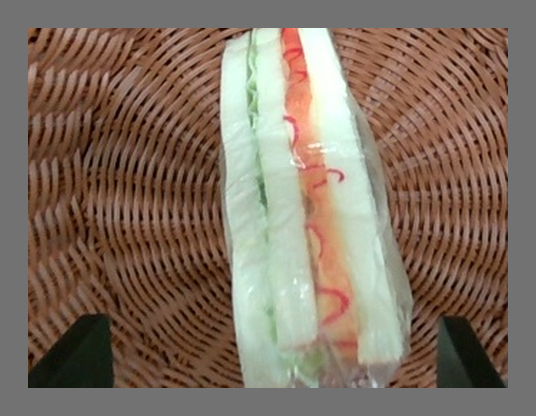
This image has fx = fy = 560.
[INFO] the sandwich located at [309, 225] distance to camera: 17 cm
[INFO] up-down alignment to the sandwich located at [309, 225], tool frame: up by 3 cm
